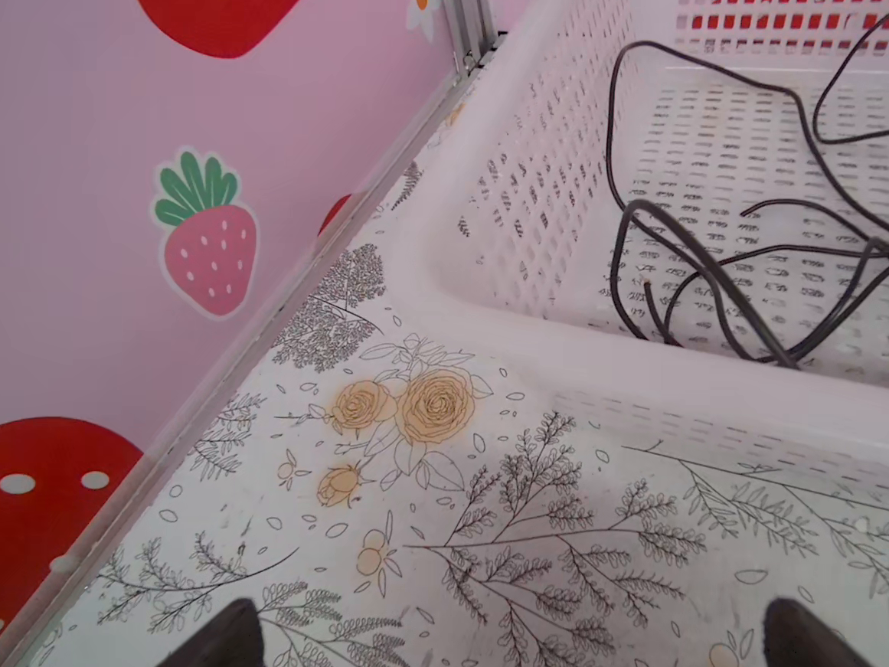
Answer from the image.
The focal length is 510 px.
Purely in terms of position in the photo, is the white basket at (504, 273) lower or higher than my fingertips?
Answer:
Higher.
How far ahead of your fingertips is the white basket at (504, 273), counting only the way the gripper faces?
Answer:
About 5.5 inches.
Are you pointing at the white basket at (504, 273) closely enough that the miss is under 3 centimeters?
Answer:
yes
